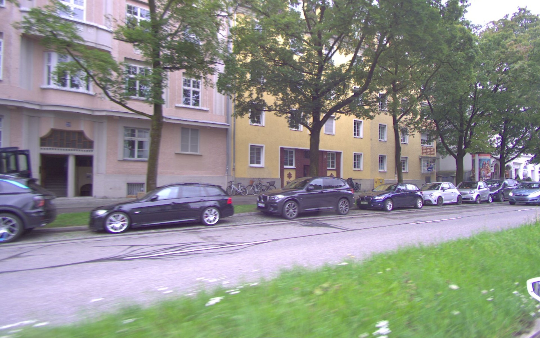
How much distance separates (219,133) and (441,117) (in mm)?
18819

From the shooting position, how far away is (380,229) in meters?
8.24

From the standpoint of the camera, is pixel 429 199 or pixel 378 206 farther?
pixel 429 199

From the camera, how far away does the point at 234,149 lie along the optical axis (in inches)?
804

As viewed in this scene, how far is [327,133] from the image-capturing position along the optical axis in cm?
2508

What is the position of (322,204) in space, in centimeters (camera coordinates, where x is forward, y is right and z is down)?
(1187, 215, 136)

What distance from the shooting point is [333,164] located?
2586 centimetres

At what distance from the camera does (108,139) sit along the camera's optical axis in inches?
643

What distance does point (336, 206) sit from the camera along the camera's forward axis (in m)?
12.3

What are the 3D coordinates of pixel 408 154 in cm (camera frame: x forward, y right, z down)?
(3127, 1539, -177)

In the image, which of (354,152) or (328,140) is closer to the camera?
(328,140)

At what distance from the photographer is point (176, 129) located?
1831 cm

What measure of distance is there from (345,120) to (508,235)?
872 inches

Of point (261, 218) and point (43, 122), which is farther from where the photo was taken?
point (43, 122)

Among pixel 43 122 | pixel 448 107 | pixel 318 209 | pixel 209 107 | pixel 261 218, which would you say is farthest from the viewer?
pixel 448 107

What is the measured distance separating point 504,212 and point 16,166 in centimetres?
2227

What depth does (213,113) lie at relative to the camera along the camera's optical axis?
1959cm

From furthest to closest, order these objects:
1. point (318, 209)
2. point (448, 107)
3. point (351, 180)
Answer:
point (351, 180)
point (448, 107)
point (318, 209)

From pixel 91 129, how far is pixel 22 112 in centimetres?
307

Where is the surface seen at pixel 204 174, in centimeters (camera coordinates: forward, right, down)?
(1913, -470, 21)

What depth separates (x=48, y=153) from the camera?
15372 mm

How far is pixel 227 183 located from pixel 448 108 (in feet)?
59.9

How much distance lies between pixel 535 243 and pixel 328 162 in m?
20.9
